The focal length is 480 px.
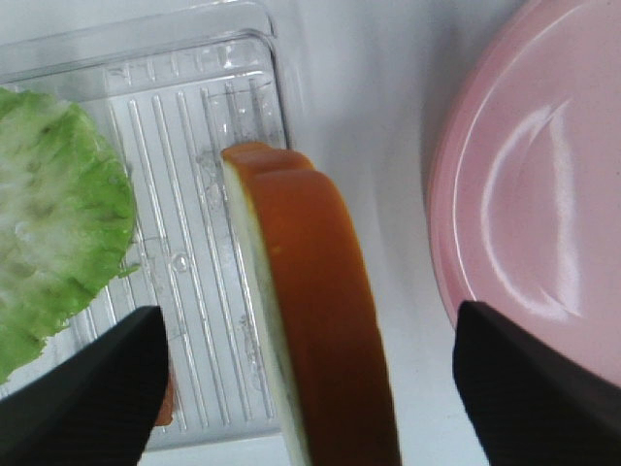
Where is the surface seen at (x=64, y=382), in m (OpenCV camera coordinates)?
(-0.041, 0.029, 0.082)

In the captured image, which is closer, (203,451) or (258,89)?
(258,89)

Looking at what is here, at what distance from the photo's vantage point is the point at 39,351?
0.204 metres

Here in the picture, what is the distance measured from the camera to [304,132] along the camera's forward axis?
0.706 feet

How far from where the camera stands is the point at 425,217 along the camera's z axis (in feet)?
0.722

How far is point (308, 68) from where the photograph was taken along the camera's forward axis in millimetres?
211

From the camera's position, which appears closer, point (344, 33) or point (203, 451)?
point (344, 33)

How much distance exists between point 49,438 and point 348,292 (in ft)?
0.172

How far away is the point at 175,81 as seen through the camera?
0.699 feet

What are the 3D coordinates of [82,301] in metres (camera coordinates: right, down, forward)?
(-0.105, 0.042, 0.224)

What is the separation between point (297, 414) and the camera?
0.296 feet

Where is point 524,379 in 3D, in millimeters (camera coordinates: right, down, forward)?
(39, 31, 88)

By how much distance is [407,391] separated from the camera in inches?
9.21

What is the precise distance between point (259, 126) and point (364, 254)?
7.6cm

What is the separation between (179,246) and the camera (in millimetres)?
226

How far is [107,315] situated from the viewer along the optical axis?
0.232 meters

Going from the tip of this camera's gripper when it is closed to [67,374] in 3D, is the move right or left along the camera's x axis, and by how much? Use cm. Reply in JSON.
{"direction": "left", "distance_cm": 4.2}

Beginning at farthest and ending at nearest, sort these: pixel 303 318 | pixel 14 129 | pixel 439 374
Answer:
pixel 439 374, pixel 14 129, pixel 303 318

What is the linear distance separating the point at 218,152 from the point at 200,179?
0.015 metres

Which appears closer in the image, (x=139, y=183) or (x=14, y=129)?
(x=14, y=129)

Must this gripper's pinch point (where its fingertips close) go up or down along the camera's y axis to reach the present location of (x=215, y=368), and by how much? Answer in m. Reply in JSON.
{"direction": "down", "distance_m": 0.045}

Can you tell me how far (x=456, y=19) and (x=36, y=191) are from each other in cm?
18.9

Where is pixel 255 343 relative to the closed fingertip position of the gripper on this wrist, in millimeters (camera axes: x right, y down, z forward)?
(-26, 32, 111)

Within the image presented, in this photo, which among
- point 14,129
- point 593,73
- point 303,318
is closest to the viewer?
point 303,318

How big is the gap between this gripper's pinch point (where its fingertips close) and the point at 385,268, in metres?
0.110

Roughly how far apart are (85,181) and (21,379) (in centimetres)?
11.2
